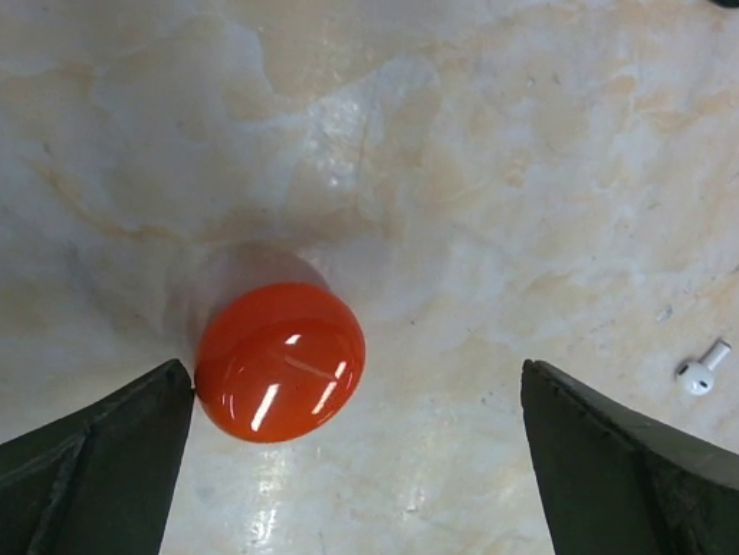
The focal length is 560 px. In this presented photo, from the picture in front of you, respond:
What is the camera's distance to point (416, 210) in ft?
0.558

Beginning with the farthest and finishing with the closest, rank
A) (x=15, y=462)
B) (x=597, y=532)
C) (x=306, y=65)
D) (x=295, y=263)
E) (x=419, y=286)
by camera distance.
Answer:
1. (x=419, y=286)
2. (x=295, y=263)
3. (x=306, y=65)
4. (x=597, y=532)
5. (x=15, y=462)

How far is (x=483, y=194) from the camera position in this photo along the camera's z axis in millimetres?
179

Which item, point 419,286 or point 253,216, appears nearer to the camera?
point 253,216

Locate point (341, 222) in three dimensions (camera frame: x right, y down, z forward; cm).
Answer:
(-0.8, -1.6, 16.1)

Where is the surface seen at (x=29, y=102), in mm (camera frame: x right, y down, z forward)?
(-71, -36, 116)

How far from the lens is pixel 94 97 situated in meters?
0.121

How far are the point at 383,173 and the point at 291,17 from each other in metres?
0.047

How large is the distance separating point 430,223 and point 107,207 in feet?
0.301

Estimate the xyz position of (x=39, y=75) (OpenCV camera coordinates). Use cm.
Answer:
(-6.8, -4.2, 11.5)

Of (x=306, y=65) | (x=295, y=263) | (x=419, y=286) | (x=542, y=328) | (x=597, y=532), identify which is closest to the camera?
(x=597, y=532)

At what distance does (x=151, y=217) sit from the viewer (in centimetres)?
13.7

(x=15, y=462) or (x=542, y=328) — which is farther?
(x=542, y=328)

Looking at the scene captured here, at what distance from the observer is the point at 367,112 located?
0.150 meters

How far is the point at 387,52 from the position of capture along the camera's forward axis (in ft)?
0.477

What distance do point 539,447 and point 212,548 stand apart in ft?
0.421

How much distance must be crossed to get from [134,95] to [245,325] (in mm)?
60

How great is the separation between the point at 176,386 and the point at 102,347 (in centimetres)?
2.7

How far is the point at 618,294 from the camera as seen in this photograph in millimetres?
232

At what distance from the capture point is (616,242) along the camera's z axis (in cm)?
21.7

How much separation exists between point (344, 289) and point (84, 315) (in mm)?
72

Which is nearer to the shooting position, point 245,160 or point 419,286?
point 245,160

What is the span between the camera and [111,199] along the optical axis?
0.429 feet
